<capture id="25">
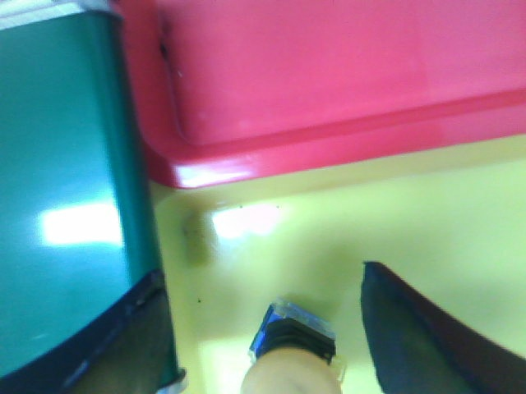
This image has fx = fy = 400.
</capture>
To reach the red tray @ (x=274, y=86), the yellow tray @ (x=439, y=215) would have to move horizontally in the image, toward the left.
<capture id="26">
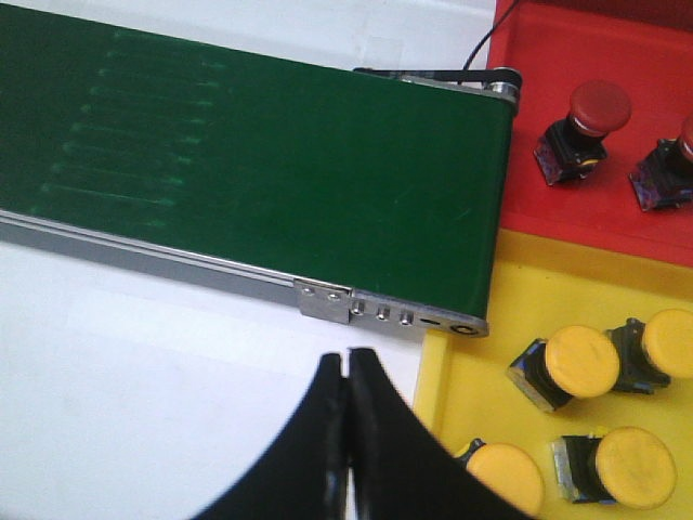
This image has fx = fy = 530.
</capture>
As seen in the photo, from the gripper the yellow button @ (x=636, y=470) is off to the right.
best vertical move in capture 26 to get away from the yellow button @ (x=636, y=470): up
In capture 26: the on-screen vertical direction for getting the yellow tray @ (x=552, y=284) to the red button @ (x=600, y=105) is up
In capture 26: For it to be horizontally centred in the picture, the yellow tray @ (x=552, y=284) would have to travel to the left.
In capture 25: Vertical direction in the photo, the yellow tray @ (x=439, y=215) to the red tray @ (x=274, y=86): up.
